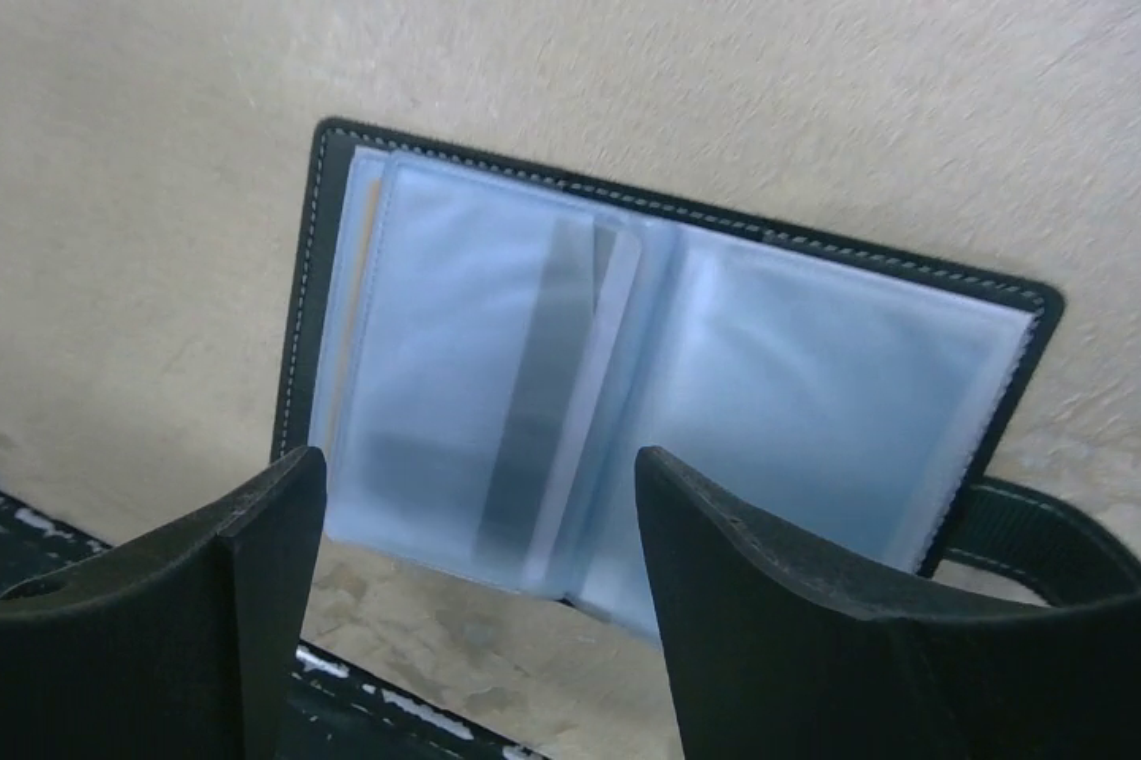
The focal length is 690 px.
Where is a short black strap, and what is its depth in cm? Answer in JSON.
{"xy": [1021, 537], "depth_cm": 14.9}
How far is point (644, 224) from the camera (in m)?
0.143
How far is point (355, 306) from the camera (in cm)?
16.2
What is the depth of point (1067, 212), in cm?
13.2
